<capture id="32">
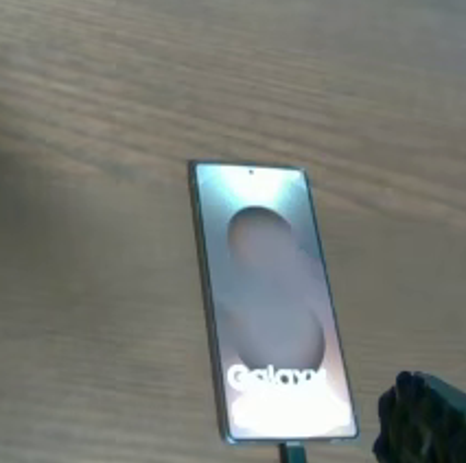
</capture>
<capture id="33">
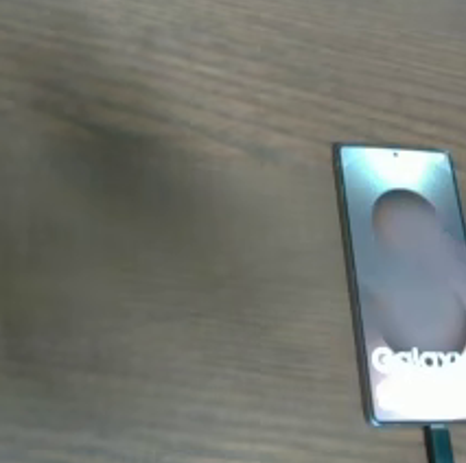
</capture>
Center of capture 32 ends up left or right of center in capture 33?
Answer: right
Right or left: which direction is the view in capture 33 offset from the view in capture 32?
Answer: left
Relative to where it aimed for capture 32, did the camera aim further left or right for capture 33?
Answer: left
